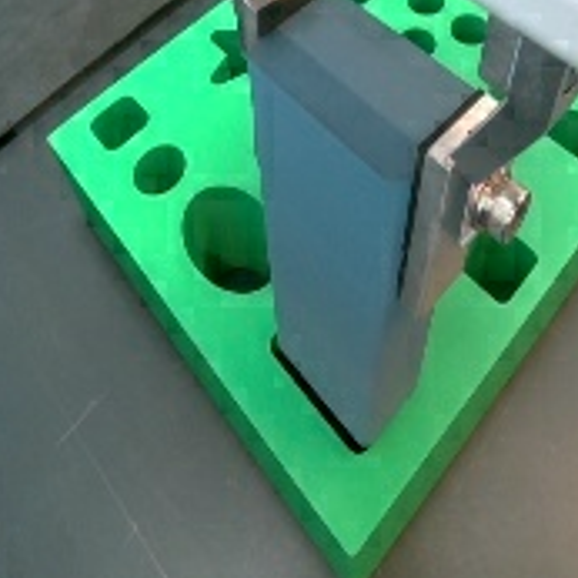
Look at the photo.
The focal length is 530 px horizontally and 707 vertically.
what is distance of the point at x=165, y=105 to the camera
11.4 inches.

What's the depth to the point at x=28, y=442?
10.4 inches.

Range to the point at x=232, y=289?
11.4 inches.

Tell me how far into the scene the point at x=158, y=572 sits, measured from the camera.
8.9 inches.

I want to know how far the point at x=375, y=218 is from the camera.
4.6 inches.

Give the depth of the point at x=486, y=138 relative to the camera.
4.0 inches.

What's the depth to the point at x=516, y=379?
9.7 inches.

